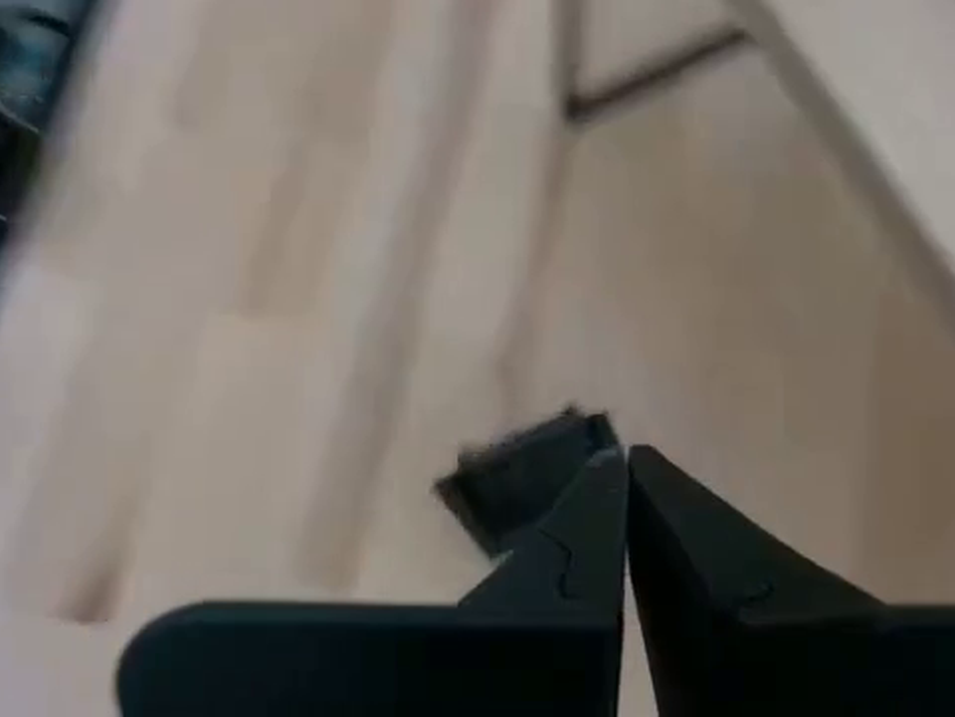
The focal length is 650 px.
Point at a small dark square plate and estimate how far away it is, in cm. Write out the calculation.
Pixel: (526, 469)
Edges: (462, 523), (582, 412)
Apparent size = √((582 - 462)² + (523 - 412)²) = 163 px
Real size ≈ 6.4 cm
Depth = focal length × real size / apparent size = 650 × 6.4 / 163 = 25.5 cm
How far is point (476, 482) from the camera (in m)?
0.252
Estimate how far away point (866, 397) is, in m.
0.261
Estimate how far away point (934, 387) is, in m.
0.261
